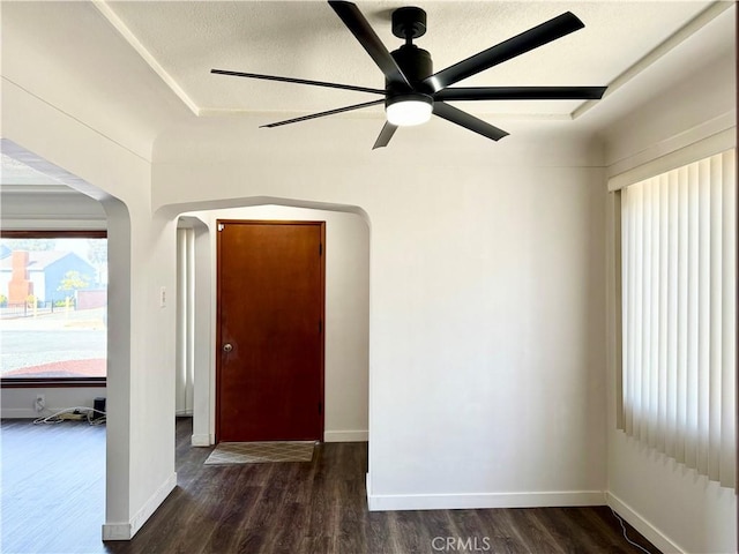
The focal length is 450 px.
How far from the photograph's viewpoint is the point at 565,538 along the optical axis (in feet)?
8.77

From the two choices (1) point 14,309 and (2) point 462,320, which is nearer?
(2) point 462,320

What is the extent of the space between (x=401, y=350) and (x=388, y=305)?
31 centimetres

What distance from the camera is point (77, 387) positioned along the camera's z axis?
503 cm

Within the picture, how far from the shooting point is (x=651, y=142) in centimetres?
257

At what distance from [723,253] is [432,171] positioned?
5.48 ft

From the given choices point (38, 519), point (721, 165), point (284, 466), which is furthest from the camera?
point (284, 466)

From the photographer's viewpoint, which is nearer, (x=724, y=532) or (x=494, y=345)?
(x=724, y=532)

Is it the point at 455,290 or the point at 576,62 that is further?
the point at 455,290

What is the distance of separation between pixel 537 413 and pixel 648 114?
6.43ft

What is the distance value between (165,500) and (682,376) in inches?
128

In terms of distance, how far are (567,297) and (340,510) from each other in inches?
82.0

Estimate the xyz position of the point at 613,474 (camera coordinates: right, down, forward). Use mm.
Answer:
(1625, 1318, 3027)

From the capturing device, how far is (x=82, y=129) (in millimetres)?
2230

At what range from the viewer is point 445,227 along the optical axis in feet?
10.1

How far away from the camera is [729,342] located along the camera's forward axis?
203 cm

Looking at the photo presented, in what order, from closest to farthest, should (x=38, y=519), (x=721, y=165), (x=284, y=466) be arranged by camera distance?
(x=721, y=165) < (x=38, y=519) < (x=284, y=466)

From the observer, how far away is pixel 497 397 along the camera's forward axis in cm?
305

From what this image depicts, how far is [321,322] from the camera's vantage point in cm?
432

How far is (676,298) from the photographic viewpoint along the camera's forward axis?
2.39 m

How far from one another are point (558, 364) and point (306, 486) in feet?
6.58

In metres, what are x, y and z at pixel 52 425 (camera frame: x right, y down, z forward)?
(-3.29, 1.54, 4.73)

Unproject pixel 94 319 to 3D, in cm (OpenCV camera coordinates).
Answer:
(-310, 47, 511)
